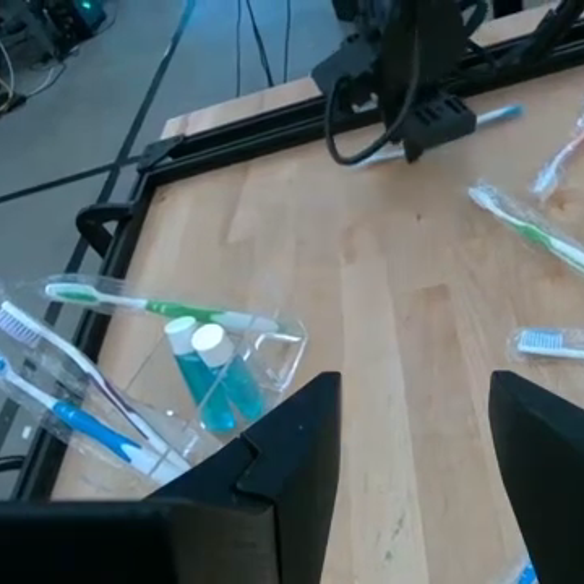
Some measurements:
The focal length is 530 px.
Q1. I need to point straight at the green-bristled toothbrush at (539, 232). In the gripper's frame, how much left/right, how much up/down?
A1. 13.7 centimeters right, 4.5 centimeters down

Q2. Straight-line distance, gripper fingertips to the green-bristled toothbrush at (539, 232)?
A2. Roughly 37.2 centimeters

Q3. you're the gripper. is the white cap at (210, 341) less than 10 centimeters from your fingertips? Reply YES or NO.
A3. NO

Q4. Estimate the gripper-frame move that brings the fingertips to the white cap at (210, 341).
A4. 11.6 centimeters left, 9.4 centimeters down, 22.8 centimeters forward

